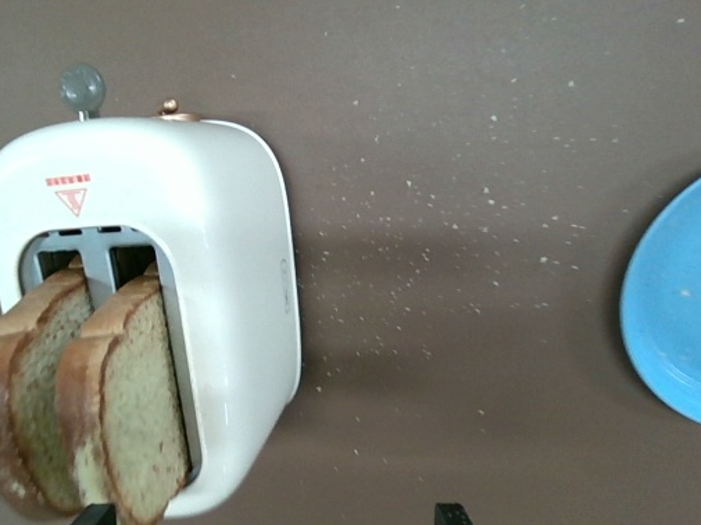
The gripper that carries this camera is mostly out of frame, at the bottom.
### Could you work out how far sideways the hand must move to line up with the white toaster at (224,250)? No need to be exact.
left 0.03 m

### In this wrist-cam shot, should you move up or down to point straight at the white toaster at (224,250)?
up

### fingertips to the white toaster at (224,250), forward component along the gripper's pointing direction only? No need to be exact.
around 0.11 m

